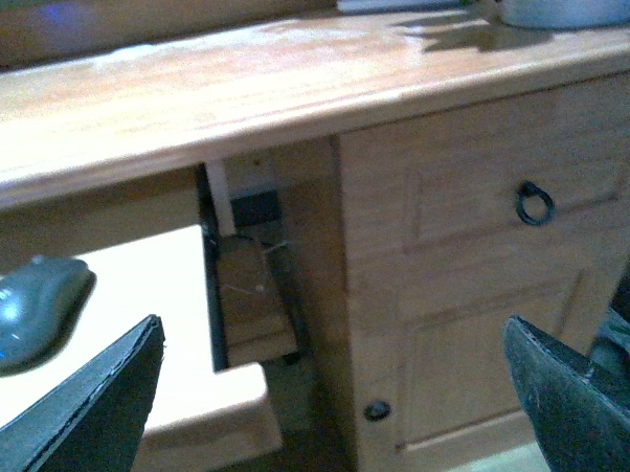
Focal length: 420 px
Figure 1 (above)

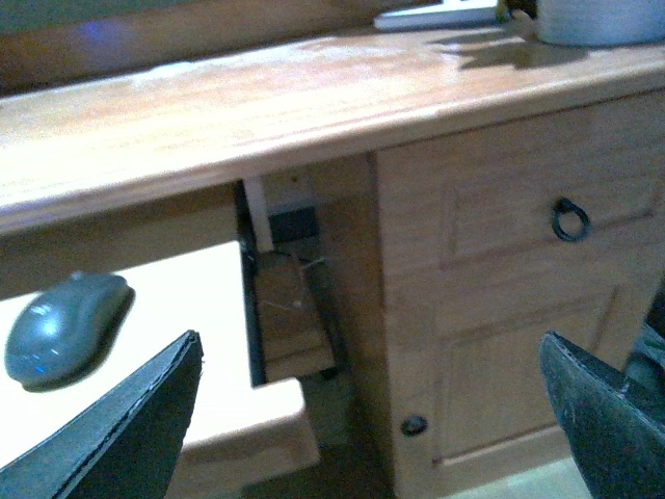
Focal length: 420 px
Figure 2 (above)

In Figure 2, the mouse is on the left.
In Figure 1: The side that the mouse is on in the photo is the left.
